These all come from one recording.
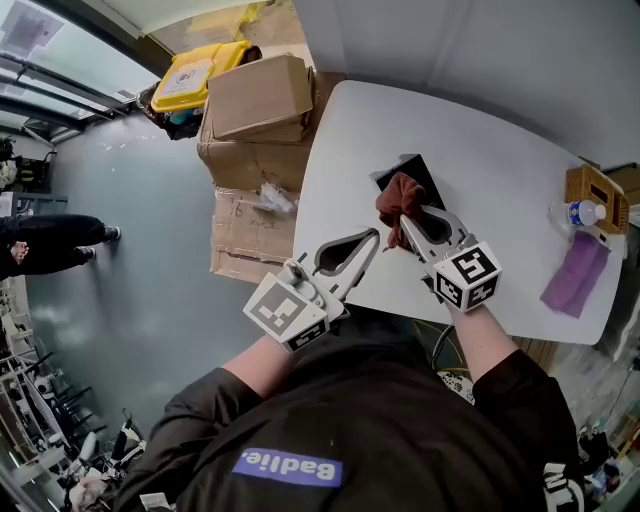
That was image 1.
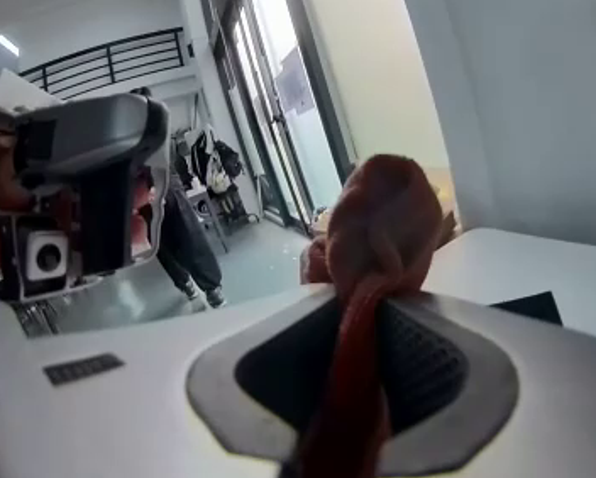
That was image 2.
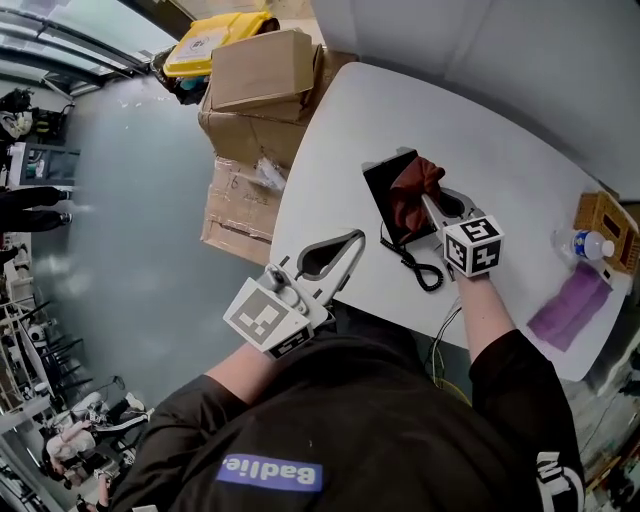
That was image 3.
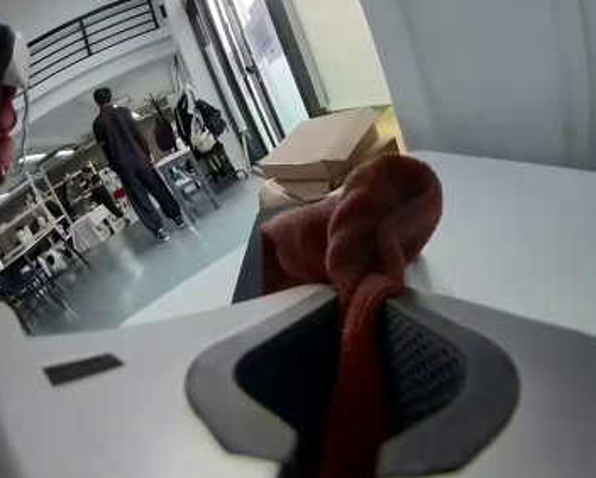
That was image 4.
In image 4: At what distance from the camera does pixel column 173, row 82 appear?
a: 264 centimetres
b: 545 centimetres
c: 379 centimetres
c
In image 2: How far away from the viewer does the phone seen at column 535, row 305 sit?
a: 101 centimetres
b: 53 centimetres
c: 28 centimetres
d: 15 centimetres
d
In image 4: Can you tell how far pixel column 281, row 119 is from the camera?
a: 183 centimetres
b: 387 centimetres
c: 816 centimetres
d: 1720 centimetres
a
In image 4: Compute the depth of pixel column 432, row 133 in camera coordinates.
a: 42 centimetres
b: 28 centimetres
a
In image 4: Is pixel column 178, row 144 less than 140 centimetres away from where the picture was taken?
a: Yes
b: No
b
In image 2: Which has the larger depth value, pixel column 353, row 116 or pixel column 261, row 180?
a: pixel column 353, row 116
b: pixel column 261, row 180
b
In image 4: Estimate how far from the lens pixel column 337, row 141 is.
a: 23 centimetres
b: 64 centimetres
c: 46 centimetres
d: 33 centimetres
c
